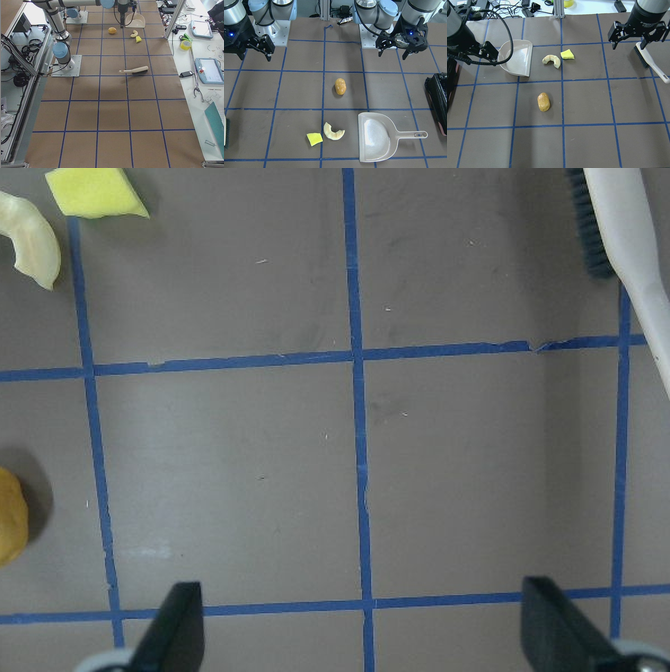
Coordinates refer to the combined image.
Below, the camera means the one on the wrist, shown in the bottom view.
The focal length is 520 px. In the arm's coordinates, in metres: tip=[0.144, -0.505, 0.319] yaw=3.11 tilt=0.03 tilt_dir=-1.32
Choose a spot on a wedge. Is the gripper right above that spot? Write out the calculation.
Wedge: pixel (96, 196)
Spot straight below the gripper: (339, 439)
Offset right in the picture ≈ -0.199 m
Offset up in the picture ≈ 0.214 m
Picture right, in the arm's axes = (cos(yaw), sin(yaw)) = (cos(3.11), sin(3.11)) = (-1.000, 0.032)
Picture up, in the arm's axes = (-sin(yaw), cos(yaw)) = (-0.032, -1.000)
Move = offset right * picture right + offset up * picture up = -0.199 * (-1.000, 0.032) + 0.214 * (-0.032, -1.000) = (0.192, -0.220) m
New position = tip + move = (0.144, -0.505) + (0.192, -0.220) = (0.336, -0.725) m
Length of the move = sqrt(0.192^2 + (-0.220)^2) = 0.292 m
Lined up (within 0.02 m)? 0.292 >= 0.02, so no
